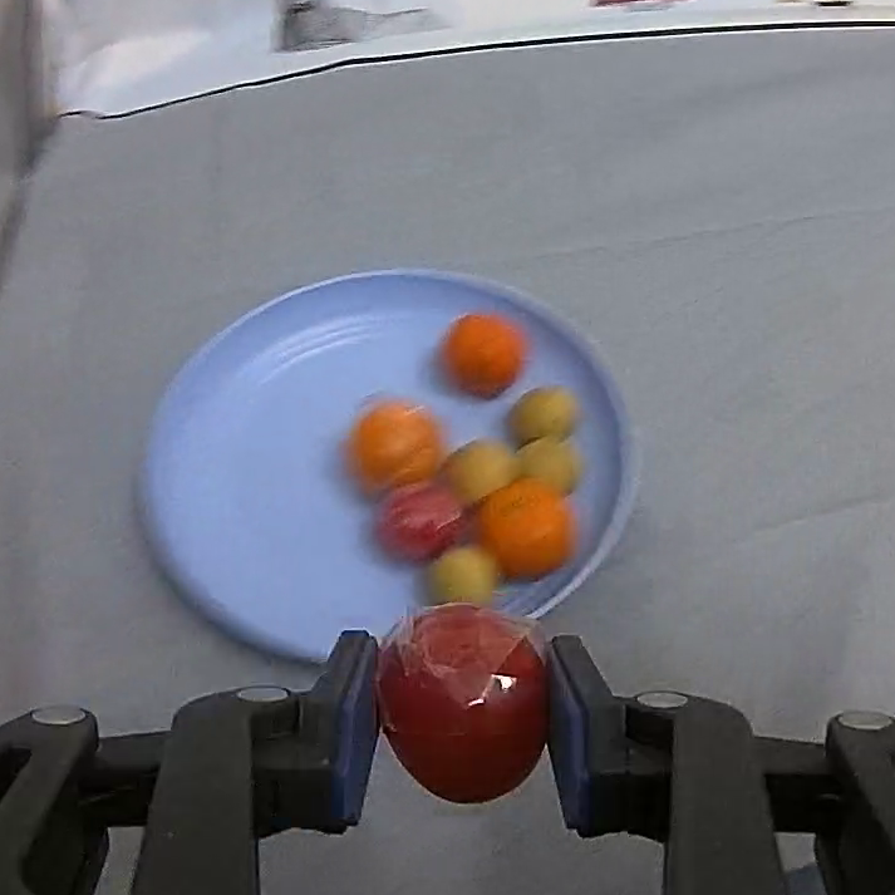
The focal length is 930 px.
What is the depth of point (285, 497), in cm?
38.2
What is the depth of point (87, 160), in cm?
54.5
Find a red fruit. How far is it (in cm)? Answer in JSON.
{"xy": [461, 688], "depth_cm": 13.0}
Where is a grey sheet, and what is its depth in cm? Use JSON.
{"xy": [809, 246], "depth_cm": 47.7}
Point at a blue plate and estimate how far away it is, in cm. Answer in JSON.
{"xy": [257, 519], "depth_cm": 37.6}
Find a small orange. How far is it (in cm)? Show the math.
Location: (524, 524)
Opposite edges: (501, 488), (555, 569)
Size in pixels = √((555 − 501)² + (569 − 488)²) = 97 px
Real size ≈ 3.7 cm
Distance = focal length × real size ÷ size in pixels = 930 × 3.7 ÷ 97 = 35.5 cm
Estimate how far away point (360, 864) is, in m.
0.300
